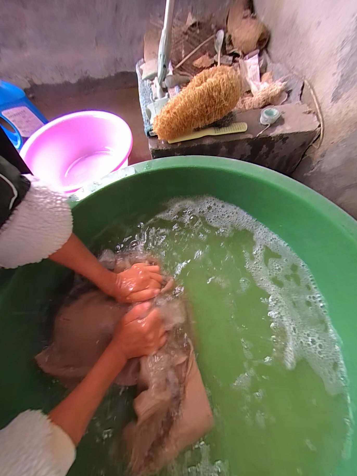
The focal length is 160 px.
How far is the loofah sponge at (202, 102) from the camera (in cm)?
38.3
